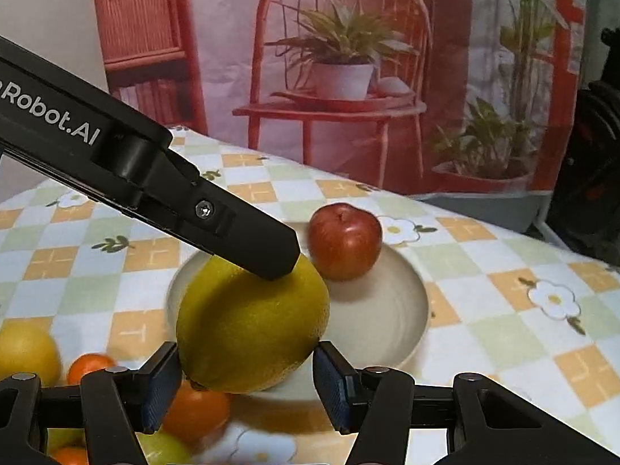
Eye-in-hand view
(1) A box must be placed so both the red apple near [344, 233] and the yellow lemon near [246, 331] are to its left in the image. Which one should it sit just beside, the red apple near [344, 233] or the yellow lemon near [246, 331]?
A: the red apple
B: the yellow lemon
Solution: A
(2) Name the side of the yellow lemon near [246, 331] where the red apple near [344, 233] is, right or left.
A: right
B: left
Solution: A
(3) If you pan a magnifier downward starting at the photo's top edge, which of the red apple near [344, 233] or the yellow lemon near [246, 331] does it pass over first?
A: the yellow lemon
B: the red apple
Solution: B
(4) Suppose a depth sensor read the yellow lemon near [246, 331] as exactly as far away as the red apple near [344, 233], and the reading for the red apple near [344, 233] was accurate. Was the reading for the yellow lemon near [246, 331] too high or too low?
A: too high
B: too low
Solution: A
(5) For a time-of-flight sensor at the lens, would the yellow lemon near [246, 331] or the red apple near [344, 233] return its echo later? Select the red apple near [344, 233] or the yellow lemon near [246, 331].
A: the red apple
B: the yellow lemon
Solution: A
